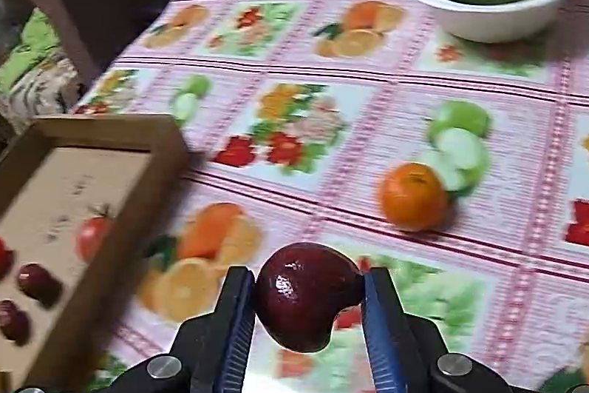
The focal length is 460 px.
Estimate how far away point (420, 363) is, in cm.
8.0
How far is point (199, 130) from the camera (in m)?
0.37
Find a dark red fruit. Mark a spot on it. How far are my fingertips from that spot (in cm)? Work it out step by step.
Where the fingertips would meet: at (308, 289), depth ≈ 12.9 cm
Dark red fruit: at (307, 297), depth ≈ 10.9 cm
Ahead = object depth - fingertip depth = 10.9 - 12.9 = -2.0 cm
Right of the fingertips ≈ 0.0 cm
Down from the fingertips ≈ -0.3 cm
Straight-line distance = sqrt(ahead^2 + right^2 + down^2) = sqrt((-2.0)^2 + 0.0^2 + (-0.3)^2) = 2.0 cm
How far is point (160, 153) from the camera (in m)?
0.31
